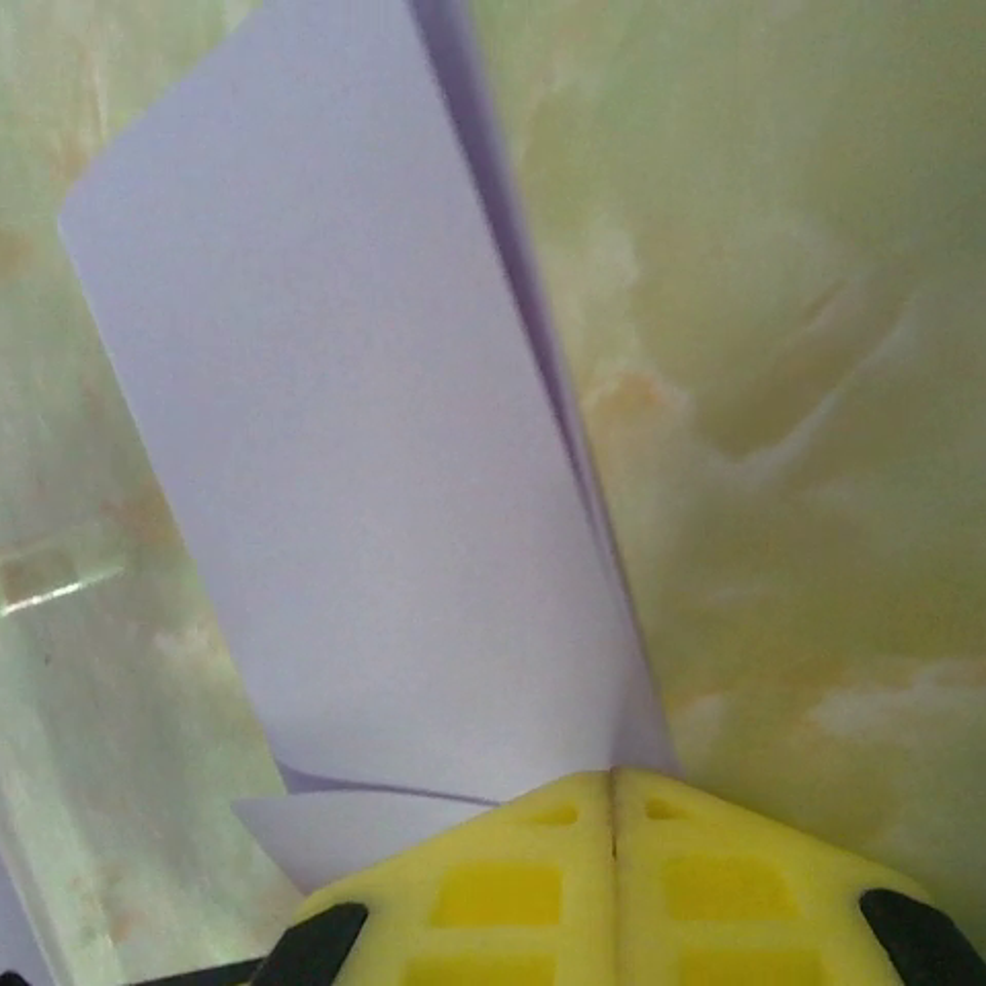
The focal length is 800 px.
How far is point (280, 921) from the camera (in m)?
0.193
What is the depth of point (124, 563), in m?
0.194
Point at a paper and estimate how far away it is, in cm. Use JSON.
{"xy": [284, 247], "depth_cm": 10.9}
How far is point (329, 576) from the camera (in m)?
0.126
